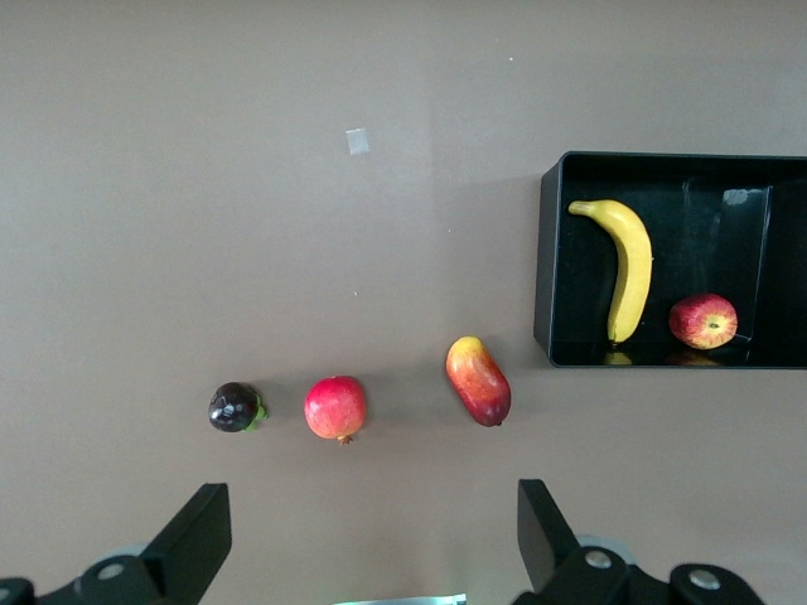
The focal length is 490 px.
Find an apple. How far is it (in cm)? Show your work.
Pixel: (701, 318)
Edges: (694, 294), (712, 348)
Size in pixels = √((712 - 694)² + (348 - 294)²) = 57 px
True size ≈ 6.9 cm
Depth = focal length × true size / size in pixels = 490 × 6.9 / 57 = 59.3 cm
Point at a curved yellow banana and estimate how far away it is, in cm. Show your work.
Pixel: (612, 214)
Edges: (601, 201), (638, 321)
Size in pixels = √((638 - 601)² + (321 - 201)²) = 126 px
True size ≈ 15.9 cm
Depth = focal length × true size / size in pixels = 490 × 15.9 / 126 = 61.8 cm
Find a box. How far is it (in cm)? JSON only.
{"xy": [724, 217], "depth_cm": 63.3}
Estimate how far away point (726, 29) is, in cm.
60.0
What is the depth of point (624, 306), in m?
0.614
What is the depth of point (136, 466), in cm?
66.5
